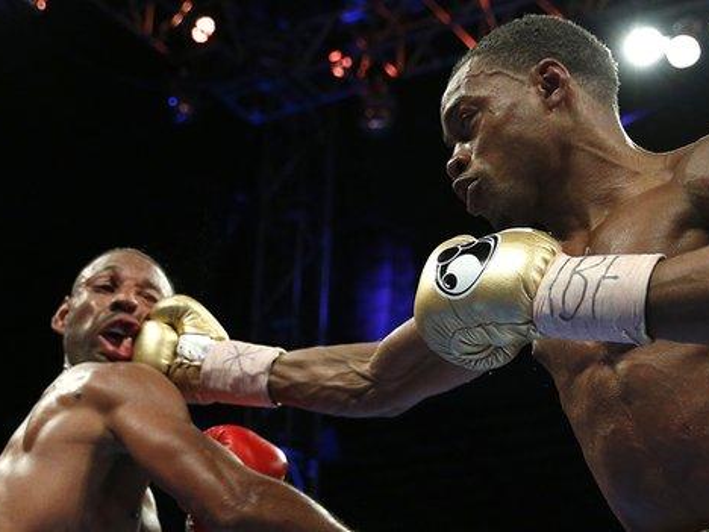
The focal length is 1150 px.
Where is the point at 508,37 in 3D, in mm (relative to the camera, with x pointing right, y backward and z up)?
(311, -2324, 462)

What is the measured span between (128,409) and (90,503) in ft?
0.76

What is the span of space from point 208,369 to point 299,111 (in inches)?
169

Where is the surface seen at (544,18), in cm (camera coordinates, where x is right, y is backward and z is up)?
(40, -240, 52)

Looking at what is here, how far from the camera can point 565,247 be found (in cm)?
214

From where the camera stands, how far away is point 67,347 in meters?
3.49

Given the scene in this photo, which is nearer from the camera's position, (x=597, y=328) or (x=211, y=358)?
(x=597, y=328)

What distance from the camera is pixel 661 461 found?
1.80 meters

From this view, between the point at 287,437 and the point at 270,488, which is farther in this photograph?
the point at 287,437

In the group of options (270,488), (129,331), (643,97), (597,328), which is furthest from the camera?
(643,97)

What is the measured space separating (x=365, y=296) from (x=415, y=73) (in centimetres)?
207

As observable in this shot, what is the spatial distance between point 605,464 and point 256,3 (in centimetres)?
489

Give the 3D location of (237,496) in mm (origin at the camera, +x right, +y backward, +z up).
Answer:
(-248, -2426, -486)

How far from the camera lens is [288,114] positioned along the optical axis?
22.8ft

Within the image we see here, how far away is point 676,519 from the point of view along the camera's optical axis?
1.79 m

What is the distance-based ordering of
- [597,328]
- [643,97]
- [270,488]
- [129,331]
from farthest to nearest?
[643,97] > [129,331] > [270,488] > [597,328]

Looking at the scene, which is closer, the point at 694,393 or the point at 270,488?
the point at 694,393

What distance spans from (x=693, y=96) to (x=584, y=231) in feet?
14.3

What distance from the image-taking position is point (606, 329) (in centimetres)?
164

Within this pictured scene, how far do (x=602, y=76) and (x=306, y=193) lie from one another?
15.1 feet

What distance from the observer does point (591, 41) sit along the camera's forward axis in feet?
7.79

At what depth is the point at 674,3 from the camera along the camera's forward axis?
5727mm

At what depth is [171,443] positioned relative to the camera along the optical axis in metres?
2.50
